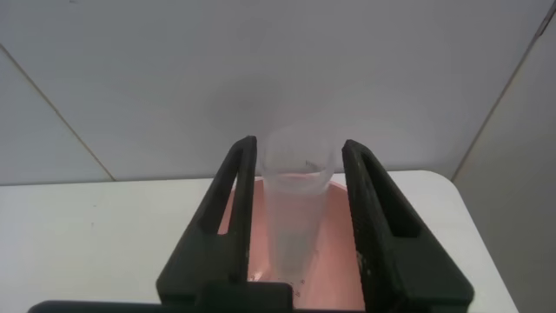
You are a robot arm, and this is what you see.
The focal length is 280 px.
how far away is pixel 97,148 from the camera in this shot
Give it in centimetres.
29.8 centimetres
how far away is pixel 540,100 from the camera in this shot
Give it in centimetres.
22.9 centimetres
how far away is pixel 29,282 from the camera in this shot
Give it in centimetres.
25.9 centimetres
